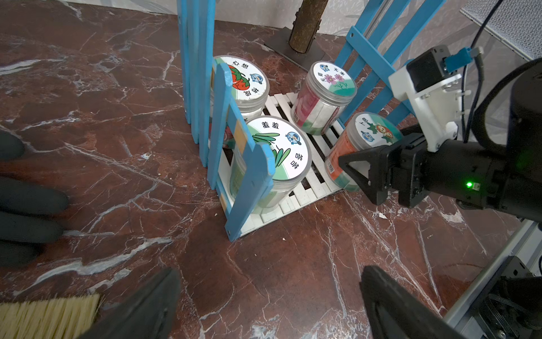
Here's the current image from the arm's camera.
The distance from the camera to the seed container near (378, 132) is 0.265 m.
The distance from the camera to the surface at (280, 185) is 0.185 m.
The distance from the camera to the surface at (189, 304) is 0.199 m.
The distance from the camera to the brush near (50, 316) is 0.161 m.
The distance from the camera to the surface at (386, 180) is 0.215 m.
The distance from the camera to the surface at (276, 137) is 0.207 m.
